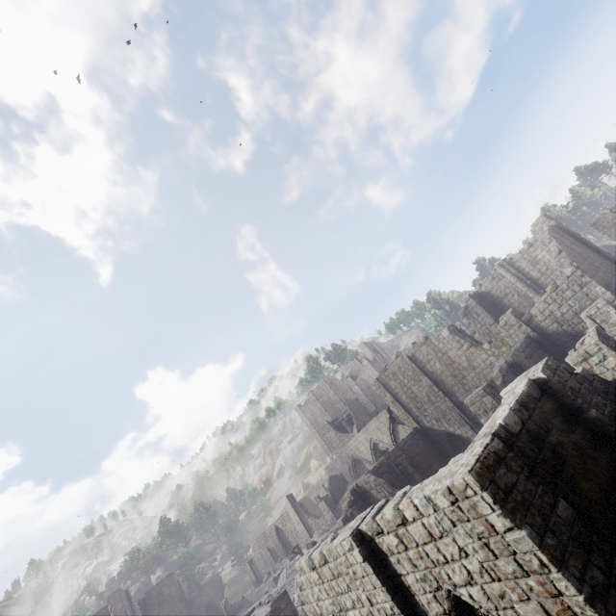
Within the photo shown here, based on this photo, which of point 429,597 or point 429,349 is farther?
point 429,349

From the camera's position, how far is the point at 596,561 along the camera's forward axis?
4.99 m

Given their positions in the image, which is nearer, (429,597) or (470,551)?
(470,551)

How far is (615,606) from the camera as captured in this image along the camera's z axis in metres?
4.58

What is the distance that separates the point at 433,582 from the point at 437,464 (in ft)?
80.4

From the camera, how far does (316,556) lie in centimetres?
1105

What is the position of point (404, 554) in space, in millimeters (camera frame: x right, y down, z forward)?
(2398, 6121, 7637)

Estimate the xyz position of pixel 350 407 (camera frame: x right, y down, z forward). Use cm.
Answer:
(712, 1657, 5122)

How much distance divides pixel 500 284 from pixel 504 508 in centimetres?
3099

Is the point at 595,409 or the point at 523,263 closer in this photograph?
the point at 595,409

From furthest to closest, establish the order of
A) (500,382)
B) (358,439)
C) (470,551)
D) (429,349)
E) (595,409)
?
(358,439)
(429,349)
(500,382)
(595,409)
(470,551)

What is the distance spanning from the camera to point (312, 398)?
6481cm

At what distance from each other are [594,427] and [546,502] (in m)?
3.77

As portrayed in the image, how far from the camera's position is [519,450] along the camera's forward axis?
650cm

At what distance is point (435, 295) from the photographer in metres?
69.0

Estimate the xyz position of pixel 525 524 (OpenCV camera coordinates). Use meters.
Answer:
(3.56, 3.54, 5.05)

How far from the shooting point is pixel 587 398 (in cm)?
817

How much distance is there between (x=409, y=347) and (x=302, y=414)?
42.9 meters

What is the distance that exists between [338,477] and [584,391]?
4300cm

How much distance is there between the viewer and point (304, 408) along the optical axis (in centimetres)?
6644

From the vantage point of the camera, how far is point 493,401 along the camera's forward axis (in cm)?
1479

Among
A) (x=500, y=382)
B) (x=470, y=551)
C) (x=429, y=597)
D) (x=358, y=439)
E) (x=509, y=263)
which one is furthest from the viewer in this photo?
(x=358, y=439)

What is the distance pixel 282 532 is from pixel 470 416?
1348 inches
